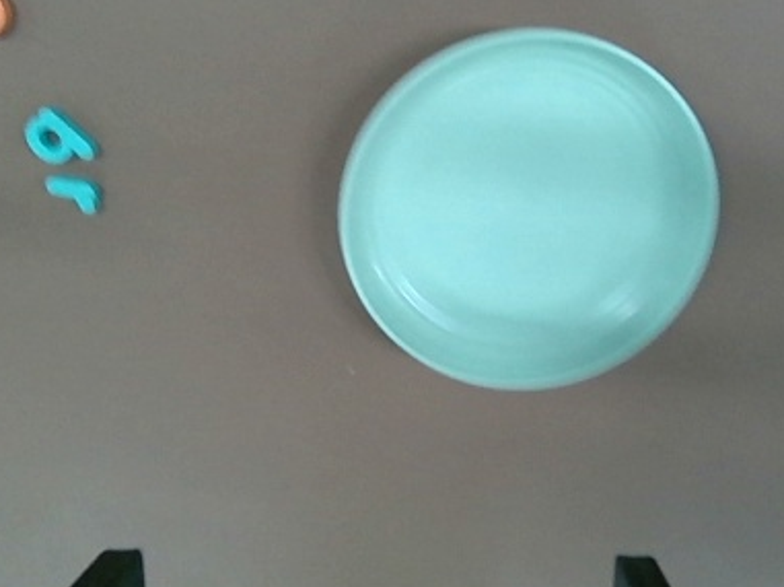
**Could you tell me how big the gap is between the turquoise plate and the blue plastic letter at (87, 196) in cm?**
approximately 13.1 centimeters

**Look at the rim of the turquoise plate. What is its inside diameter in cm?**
approximately 19.1 centimeters

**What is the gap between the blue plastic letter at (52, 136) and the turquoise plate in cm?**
approximately 13.1 centimeters

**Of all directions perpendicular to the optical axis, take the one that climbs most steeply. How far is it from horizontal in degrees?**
approximately 25 degrees

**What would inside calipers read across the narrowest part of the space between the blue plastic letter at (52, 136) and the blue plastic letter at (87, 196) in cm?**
approximately 0.9 centimeters

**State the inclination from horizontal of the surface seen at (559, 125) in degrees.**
approximately 3 degrees

